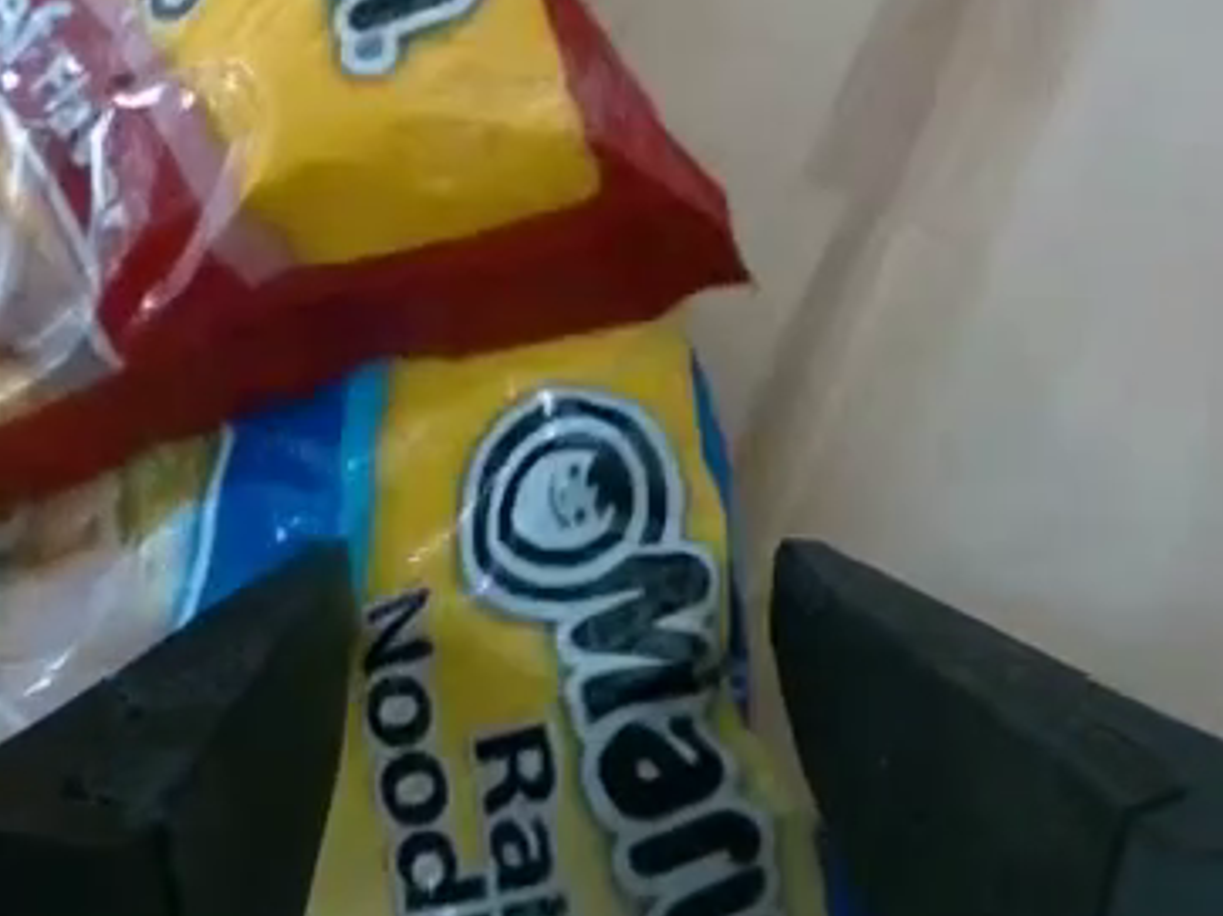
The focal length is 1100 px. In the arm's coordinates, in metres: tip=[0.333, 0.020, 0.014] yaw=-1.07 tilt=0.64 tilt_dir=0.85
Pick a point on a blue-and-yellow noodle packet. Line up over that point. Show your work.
Blue-and-yellow noodle packet: pixel (555, 691)
Where the gripper would land: (566, 586)
Error right in the image ~ 0.001 m
Error up in the image ~ -0.009 m
Image right, in the arm's axes = (cos(yaw), sin(yaw)) = (cos(-1.07), sin(-1.07)) = (0.480, -0.877)
Image up, in the arm's axes = (-sin(yaw), cos(yaw)) = (0.877, 0.480)
Move = error right * image right + error up * image up = 0.001 * (0.480, -0.877) + (-0.009) * (0.877, 0.480) = (-0.007, -0.005) m
New position = tip + move = (0.333, 0.020) + (-0.007, -0.005) = (0.326, 0.015) m
Length of the move = sqrt((-0.007)**2 + (-0.005)**2) = 0.009 m
Lined up before the move (within 0.02 m)? 0.009 < 0.02, so yes
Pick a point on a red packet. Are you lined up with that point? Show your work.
Red packet: pixel (221, 82)
Where the gripper would land: (566, 586)
Error right in the image ~ -0.030 m
Error up in the image ~ 0.048 m
Image right, in the arm's axes = (cos(yaw), sin(yaw)) = (cos(-1.07), sin(-1.07)) = (0.480, -0.877)
Image up, in the arm's axes = (-sin(yaw), cos(yaw)) = (0.877, 0.480)
Move = error right * image right + error up * image up = -0.030 * (0.480, -0.877) + 0.048 * (0.877, 0.480) = (0.028, 0.049) m
New position = tip + move = (0.333, 0.020) + (0.028, 0.049) = (0.361, 0.069) m
Length of the move = sqrt(0.028**2 + 0.049**2) = 0.056 m
Lined up (within 0.02 m)? 0.056 >= 0.02, so no
